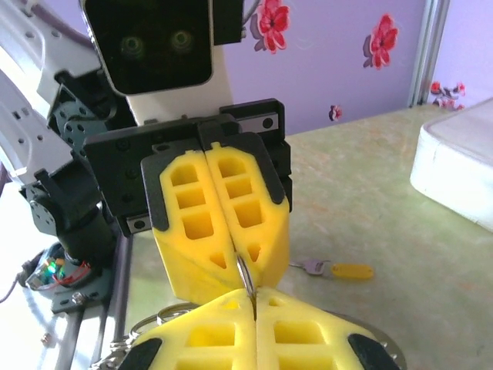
1. Which border of the frame, left or right, lies nearest the yellow key tag at 341,270?
[A] left
[B] right
B
2. Suppose a sheet of paper hides the photo's left half. Would most of the yellow key tag at 341,270 be hidden?
[A] no
[B] yes
A
